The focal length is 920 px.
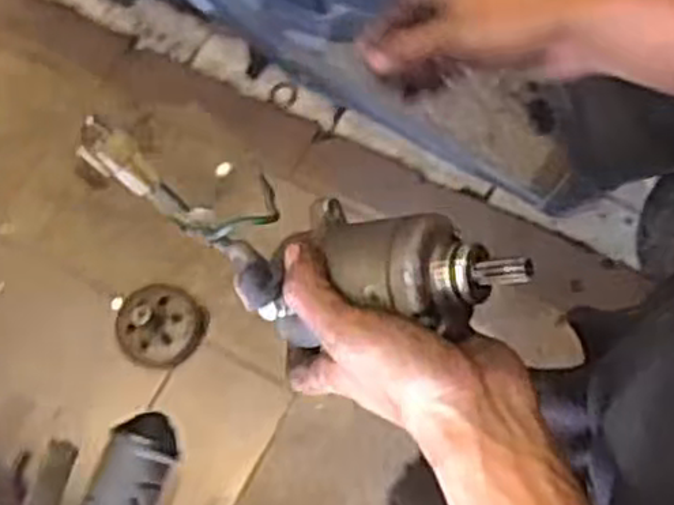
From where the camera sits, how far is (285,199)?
65.54 inches

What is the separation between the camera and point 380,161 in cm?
170.7

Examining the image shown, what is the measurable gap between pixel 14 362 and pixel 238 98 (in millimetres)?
610

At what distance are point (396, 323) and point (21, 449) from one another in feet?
4.233

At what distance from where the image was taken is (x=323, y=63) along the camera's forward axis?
134.1cm

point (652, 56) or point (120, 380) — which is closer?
point (652, 56)

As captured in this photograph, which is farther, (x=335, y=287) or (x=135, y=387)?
(x=135, y=387)

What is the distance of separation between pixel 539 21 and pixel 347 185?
116.8cm

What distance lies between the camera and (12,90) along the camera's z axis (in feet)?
6.048

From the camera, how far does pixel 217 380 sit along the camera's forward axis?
160.2 cm

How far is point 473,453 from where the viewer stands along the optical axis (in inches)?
15.52

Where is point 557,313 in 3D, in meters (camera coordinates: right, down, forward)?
(0.372, 0.103, 1.526)

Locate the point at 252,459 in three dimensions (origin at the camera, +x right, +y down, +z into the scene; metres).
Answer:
(-0.136, 0.344, 1.580)

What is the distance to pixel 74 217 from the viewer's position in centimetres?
172.1

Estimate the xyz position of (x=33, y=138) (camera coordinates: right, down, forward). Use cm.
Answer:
(-56.7, -21.8, 180.8)

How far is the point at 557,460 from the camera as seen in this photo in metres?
0.404

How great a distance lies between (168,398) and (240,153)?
0.454 m

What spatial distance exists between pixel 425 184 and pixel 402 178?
44 millimetres

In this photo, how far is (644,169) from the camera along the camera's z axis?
1070 mm

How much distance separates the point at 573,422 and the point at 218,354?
3.622 ft

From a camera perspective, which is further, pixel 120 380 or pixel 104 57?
pixel 104 57

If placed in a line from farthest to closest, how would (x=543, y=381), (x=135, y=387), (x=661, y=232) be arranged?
1. (x=135, y=387)
2. (x=661, y=232)
3. (x=543, y=381)

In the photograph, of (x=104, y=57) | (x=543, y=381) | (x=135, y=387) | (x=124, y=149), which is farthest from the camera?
(x=104, y=57)
